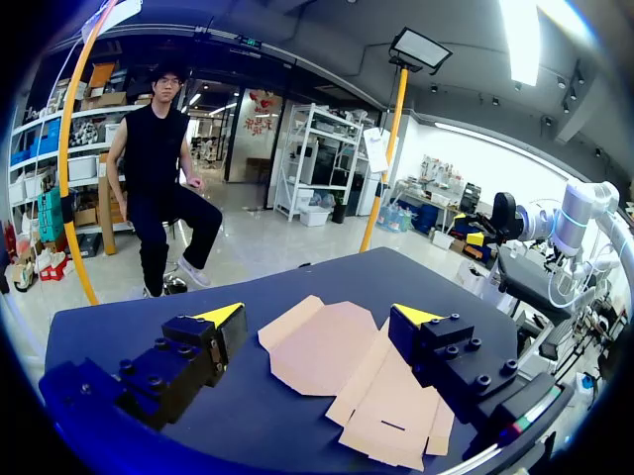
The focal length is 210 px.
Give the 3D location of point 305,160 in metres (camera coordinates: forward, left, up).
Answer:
(3.080, 0.200, 1.093)

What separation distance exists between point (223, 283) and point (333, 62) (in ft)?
11.992

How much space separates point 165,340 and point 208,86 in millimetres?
4596

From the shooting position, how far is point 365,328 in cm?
40.3

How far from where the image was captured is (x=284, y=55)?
2.413m

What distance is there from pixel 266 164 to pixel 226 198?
0.989m

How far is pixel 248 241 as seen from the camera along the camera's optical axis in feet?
7.580

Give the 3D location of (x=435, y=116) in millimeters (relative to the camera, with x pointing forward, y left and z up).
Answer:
(3733, -2689, 2670)

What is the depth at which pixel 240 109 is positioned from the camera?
8.997 ft

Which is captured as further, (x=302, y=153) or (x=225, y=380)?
(x=302, y=153)

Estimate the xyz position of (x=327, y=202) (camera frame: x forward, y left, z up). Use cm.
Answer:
(350.5, -14.8, 50.0)

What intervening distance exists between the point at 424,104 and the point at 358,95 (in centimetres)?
169.1

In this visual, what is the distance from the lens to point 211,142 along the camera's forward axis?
13.138ft

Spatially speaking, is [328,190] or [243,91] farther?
[328,190]

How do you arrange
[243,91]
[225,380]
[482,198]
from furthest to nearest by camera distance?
1. [482,198]
2. [243,91]
3. [225,380]

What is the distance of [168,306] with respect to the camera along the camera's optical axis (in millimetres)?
325

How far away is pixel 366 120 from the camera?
366.4 cm

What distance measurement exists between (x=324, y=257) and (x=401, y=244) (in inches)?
62.72

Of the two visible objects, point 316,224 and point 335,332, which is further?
point 316,224

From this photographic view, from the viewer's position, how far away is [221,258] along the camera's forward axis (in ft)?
6.130

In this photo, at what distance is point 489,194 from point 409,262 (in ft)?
14.146

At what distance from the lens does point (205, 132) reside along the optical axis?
3.990 meters

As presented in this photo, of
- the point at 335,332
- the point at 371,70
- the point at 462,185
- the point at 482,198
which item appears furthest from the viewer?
the point at 462,185
